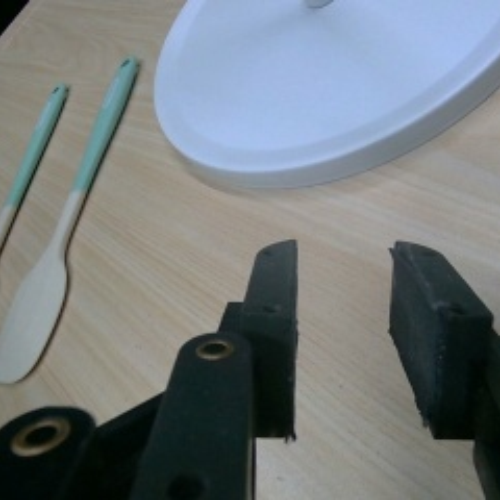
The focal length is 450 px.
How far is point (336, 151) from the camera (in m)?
0.170
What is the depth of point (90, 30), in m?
0.359
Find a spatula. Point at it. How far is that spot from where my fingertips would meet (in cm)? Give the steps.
Where the fingertips would meet: pixel (340, 284), depth ≈ 11.2 cm
Spatula: pixel (28, 328), depth ≈ 22.8 cm
Forward = object depth - fingertip depth = 22.8 - 11.2 = 11.6 cm
Right of the fingertips ≈ -14.9 cm
Down from the fingertips ≈ 3.1 cm
Straight-line distance = sqrt(forward^2 + right^2 + down^2) = sqrt(11.6^2 + (-14.9)^2 + 3.1^2) = 19.1 cm
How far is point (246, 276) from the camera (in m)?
0.181
